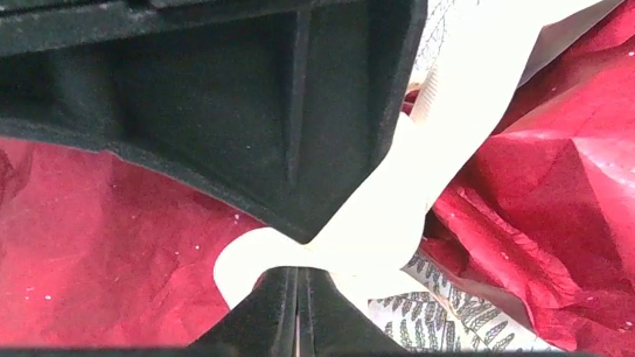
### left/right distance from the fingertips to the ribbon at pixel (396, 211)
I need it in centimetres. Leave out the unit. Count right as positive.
+2.4

